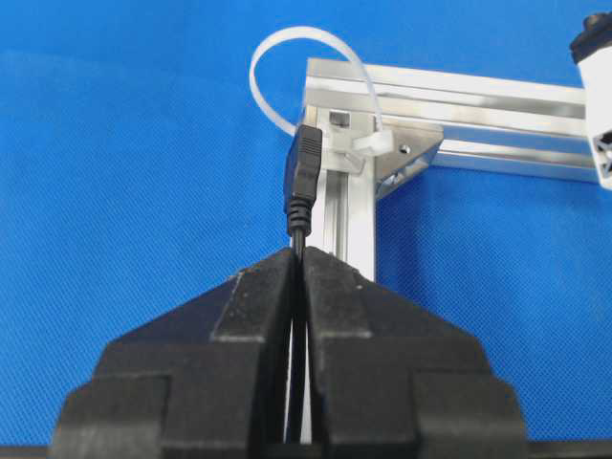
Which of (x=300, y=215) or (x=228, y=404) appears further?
(x=300, y=215)

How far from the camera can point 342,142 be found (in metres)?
0.232

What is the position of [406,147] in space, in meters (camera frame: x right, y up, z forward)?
(0.042, 0.036, 0.248)

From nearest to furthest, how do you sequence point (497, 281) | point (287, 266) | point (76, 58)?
point (287, 266) → point (497, 281) → point (76, 58)

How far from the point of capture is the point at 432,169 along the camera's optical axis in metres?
0.273

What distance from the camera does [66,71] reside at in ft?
0.933

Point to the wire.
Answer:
[303,183]

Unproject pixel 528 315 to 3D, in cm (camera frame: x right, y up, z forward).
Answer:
(8.7, -3.0, 24.0)

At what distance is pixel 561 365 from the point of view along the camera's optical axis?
23.1cm

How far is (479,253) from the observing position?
0.253 m

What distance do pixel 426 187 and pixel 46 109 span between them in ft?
0.555

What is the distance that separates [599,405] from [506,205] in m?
0.088

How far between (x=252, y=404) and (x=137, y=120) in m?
0.213

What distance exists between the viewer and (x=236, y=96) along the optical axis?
0.285 metres

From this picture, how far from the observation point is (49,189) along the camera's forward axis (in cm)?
25.0

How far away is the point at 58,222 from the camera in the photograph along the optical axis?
9.57 inches

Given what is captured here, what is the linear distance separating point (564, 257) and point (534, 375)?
0.056m

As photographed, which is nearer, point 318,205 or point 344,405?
point 344,405
